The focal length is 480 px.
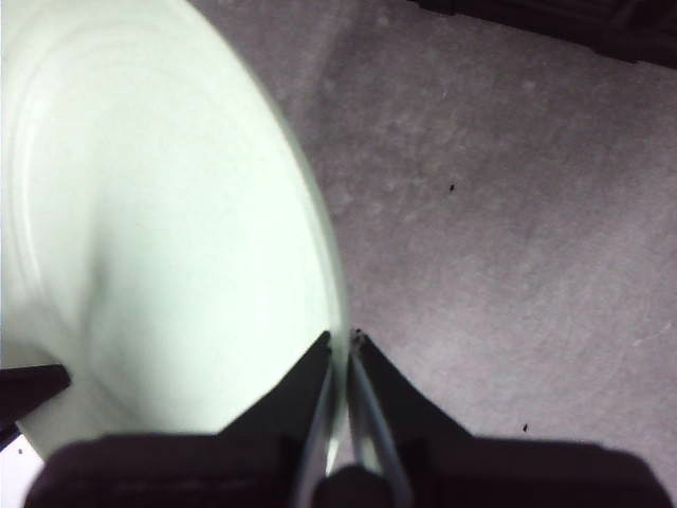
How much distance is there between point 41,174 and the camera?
7.37 inches

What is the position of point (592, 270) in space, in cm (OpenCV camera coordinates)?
(15.2, 1.1, 29.7)

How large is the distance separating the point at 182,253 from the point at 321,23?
0.245m

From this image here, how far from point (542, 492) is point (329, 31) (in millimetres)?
346

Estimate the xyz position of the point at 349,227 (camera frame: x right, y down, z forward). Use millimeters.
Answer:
(2, -19, 353)

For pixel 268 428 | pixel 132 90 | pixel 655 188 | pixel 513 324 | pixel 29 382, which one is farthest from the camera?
pixel 513 324

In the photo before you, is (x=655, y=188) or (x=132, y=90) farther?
(x=655, y=188)

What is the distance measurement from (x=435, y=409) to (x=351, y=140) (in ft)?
0.914

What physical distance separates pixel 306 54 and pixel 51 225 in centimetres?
22.6

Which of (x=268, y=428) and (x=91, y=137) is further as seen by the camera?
(x=91, y=137)

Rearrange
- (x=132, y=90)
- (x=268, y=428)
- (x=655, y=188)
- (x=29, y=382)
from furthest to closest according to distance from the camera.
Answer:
(x=655, y=188)
(x=29, y=382)
(x=132, y=90)
(x=268, y=428)

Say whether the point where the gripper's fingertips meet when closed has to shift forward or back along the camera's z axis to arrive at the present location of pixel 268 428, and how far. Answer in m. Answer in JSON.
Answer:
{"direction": "back", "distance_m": 0.053}

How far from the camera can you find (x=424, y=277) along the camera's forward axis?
1.102ft

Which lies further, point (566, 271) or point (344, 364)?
point (566, 271)

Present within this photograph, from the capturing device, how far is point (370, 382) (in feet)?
0.325

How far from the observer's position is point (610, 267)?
29.3 cm

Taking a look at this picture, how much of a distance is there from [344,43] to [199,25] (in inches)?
9.03

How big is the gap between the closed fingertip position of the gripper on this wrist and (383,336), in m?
0.223

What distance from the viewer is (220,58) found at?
0.129 metres

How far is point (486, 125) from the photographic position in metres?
0.311

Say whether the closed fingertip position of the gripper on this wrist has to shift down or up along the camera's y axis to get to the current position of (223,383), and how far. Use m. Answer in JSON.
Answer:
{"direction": "down", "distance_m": 0.022}

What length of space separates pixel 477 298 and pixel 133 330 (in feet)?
0.719

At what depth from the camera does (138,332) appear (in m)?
0.190

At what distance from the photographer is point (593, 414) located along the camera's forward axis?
0.304 meters

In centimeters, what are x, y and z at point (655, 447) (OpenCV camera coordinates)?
(19.0, 12.0, 29.4)

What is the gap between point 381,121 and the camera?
1.104ft

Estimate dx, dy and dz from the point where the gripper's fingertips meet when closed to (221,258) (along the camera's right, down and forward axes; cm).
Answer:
(-4.2, -2.4, 2.7)
